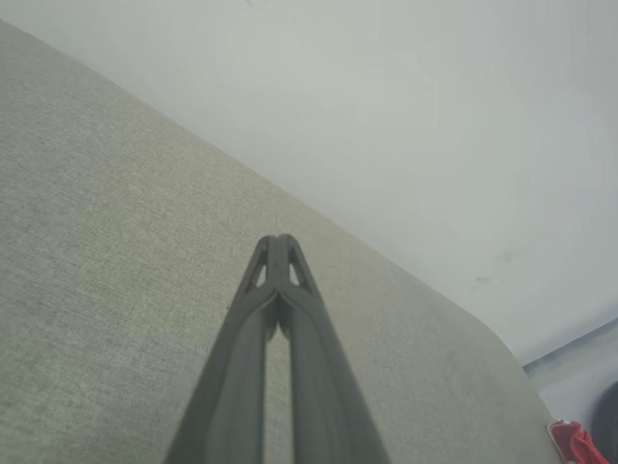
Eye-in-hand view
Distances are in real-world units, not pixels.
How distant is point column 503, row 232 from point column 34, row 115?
35.1 inches
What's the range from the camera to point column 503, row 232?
30.9 inches
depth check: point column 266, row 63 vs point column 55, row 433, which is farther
point column 266, row 63
